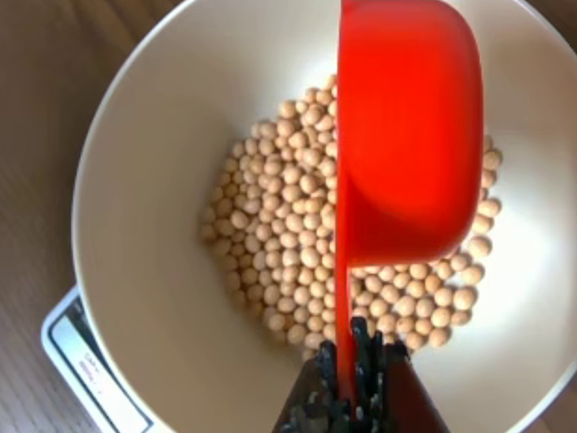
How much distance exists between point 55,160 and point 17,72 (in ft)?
0.189

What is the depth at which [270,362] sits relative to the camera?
22.8 centimetres

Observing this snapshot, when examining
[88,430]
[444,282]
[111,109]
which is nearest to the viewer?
[111,109]

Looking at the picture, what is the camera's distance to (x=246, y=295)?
0.243m

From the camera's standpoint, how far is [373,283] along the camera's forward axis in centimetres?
23.0

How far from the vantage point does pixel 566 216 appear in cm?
18.6

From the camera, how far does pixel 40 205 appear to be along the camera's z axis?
0.326 metres

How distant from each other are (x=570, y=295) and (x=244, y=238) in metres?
0.123

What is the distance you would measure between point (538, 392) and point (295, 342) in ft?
0.320

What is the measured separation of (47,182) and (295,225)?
15.7 centimetres

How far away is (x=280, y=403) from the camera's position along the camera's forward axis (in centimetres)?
21.1

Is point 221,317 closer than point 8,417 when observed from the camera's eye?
Yes

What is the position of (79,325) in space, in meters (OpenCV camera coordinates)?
(-0.095, 0.050, 0.291)

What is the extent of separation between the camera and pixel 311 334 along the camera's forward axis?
0.231 meters

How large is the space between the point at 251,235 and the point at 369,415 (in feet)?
0.547

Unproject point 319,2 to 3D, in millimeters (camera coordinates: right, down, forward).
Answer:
(11, -76, 212)

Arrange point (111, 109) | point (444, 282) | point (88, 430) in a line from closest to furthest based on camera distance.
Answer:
point (111, 109) < point (444, 282) < point (88, 430)

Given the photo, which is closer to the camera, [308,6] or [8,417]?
[308,6]

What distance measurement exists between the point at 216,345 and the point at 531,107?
136 millimetres

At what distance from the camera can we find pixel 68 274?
31.6cm

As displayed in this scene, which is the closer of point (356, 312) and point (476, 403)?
point (476, 403)

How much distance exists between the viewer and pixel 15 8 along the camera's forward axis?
0.348 m

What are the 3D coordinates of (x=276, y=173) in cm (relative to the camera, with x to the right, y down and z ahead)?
(-0.4, -1.7, 24.2)
